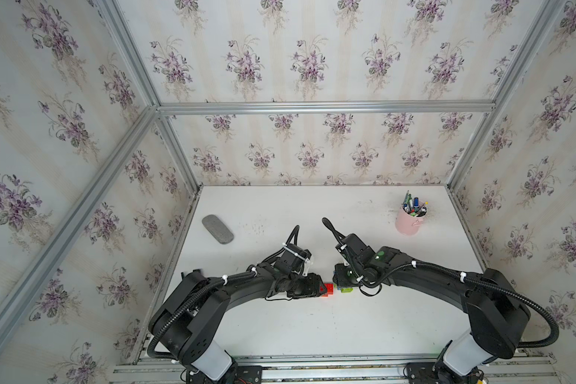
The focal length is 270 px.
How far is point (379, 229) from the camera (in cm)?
107.8
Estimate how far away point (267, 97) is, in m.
0.965
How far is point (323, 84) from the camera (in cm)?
93.3
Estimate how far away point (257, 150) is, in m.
1.125
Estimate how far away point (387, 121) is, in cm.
104.3
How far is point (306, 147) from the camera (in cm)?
112.1
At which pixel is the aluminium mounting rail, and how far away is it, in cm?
(285, 377), 75.7 cm
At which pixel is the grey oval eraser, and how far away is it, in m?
(216, 226), 1.040 m
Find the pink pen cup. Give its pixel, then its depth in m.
(409, 216), 0.979 m
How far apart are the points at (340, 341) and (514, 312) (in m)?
0.487
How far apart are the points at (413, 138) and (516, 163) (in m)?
0.361
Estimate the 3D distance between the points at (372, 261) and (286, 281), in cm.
22.0
